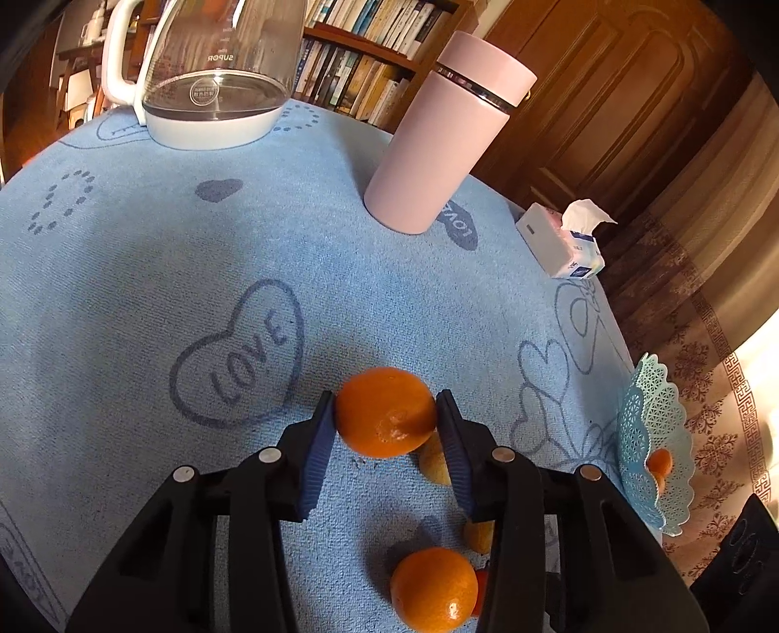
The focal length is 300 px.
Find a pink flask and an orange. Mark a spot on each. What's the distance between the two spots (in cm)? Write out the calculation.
Pink flask: pixel (469, 95), depth: about 14.1 cm
Orange: pixel (385, 409), depth: about 10.7 cm
Gap in the image plane: about 17.9 cm
Depth gap = 14.1 - 10.7 = 3.4 cm
Distance = sqrt(gap in the image plane^2 + depth gap^2) = sqrt(17.9^2 + 3.4^2) = 18.2 cm
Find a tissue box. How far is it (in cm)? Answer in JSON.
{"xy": [564, 253], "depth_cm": 30.3}
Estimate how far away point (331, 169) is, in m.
0.24
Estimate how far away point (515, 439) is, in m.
0.17
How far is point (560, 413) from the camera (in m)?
0.20
